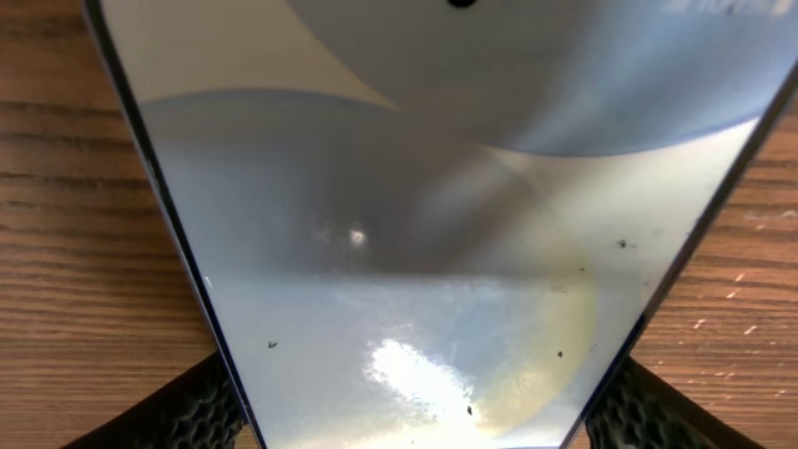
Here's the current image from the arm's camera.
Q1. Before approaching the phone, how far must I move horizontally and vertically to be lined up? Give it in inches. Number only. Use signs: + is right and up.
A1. (0.3, 2.2)

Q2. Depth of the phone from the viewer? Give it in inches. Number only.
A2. 2.0

